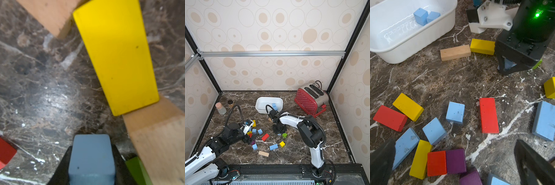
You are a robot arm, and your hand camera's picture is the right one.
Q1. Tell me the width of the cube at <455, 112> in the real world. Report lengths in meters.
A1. roughly 0.031 m

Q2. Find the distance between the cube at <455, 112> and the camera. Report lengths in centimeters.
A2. roughly 21.4 cm

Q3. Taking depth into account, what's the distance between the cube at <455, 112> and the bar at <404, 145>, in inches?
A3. roughly 4.1 in

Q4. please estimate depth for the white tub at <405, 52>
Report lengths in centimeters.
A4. roughly 28.6 cm

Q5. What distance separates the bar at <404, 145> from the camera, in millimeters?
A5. roughly 210 mm

